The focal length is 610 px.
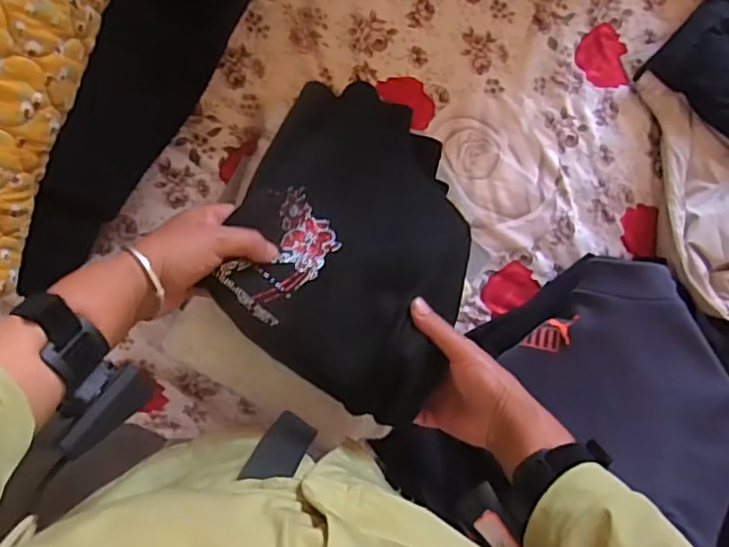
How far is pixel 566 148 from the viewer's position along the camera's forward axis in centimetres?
72.2

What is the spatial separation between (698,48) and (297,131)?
469mm

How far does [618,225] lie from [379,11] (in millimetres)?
378

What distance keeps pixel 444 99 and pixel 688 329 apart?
1.176 feet

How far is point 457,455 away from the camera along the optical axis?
63.6 centimetres

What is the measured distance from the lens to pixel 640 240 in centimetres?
74.1

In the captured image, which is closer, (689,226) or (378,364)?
(378,364)

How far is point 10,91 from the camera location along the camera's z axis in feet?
1.261

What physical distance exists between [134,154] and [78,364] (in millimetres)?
250

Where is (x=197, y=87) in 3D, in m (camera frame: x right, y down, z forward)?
(-0.158, -0.176, 0.568)

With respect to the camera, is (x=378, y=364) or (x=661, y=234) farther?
(x=661, y=234)

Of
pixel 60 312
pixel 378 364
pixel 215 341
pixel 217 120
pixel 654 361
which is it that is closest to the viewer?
pixel 60 312

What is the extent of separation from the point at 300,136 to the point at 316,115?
3.2cm

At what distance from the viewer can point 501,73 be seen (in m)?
0.709

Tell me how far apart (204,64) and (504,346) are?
423 millimetres

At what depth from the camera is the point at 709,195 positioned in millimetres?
723

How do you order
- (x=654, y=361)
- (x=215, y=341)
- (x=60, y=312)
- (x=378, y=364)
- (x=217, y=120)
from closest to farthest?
(x=60, y=312), (x=378, y=364), (x=215, y=341), (x=654, y=361), (x=217, y=120)

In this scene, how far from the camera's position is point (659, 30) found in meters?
0.730

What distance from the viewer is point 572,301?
0.658 metres

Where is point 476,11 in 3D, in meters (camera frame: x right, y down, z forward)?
(0.130, -0.304, 0.702)

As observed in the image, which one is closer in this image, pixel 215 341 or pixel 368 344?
pixel 368 344

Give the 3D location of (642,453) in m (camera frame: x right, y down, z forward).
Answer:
(0.257, 0.167, 0.576)

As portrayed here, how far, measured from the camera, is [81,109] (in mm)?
517
